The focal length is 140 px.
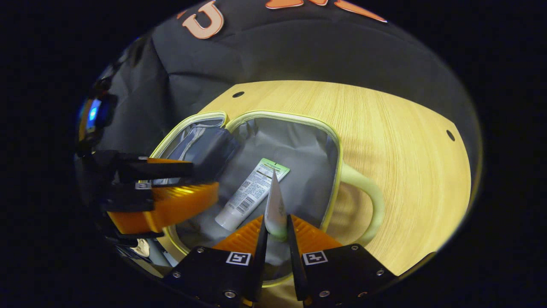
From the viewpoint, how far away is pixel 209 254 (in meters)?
0.069

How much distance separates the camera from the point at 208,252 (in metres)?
0.070

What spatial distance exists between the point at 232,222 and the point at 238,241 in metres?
0.127

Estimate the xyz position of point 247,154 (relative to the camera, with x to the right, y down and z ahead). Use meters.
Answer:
(-0.050, -0.029, 0.279)

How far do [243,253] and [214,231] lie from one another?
0.169m

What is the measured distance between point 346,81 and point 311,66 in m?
0.156

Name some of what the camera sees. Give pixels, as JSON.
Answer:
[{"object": "wooden table", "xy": [384, 128]}]

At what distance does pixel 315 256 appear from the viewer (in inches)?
2.77

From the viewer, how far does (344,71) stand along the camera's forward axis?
355mm

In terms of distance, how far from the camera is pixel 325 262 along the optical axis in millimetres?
61

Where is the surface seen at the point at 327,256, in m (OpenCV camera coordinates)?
(0.035, 0.065, 0.068)

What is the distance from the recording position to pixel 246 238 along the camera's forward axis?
10.1cm

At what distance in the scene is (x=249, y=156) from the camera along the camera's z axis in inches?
10.85

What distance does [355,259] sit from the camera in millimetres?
56
